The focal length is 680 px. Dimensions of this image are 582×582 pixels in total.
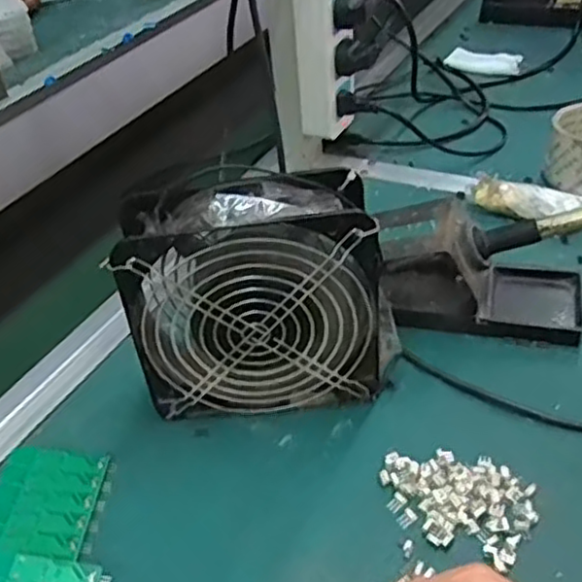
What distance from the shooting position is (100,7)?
1.256 m

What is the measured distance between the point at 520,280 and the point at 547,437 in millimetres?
144

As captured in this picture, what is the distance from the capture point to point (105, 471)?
0.428m

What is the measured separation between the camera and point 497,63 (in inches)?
34.16

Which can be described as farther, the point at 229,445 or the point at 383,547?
the point at 229,445

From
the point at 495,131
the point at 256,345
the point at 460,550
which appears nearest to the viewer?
the point at 460,550

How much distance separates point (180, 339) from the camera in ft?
1.366

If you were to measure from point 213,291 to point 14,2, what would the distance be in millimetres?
901

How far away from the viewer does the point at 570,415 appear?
17.32 inches

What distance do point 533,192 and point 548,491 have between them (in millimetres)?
282

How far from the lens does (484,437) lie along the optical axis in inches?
16.76

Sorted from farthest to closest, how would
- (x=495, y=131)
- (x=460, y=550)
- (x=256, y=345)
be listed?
(x=495, y=131)
(x=256, y=345)
(x=460, y=550)

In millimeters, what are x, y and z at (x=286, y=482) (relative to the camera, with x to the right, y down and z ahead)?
(-3, 116, 418)

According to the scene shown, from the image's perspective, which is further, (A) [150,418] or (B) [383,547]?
(A) [150,418]

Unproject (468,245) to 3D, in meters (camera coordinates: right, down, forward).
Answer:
(0.122, -0.032, 0.480)

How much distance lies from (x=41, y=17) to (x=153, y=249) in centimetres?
104.9

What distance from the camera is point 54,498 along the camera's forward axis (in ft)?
1.347

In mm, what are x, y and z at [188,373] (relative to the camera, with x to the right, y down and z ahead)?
(-64, 52, 429)

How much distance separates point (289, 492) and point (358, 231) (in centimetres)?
16.2

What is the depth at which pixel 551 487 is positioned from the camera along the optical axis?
398 mm

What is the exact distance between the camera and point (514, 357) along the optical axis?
481mm

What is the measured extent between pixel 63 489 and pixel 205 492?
88 mm
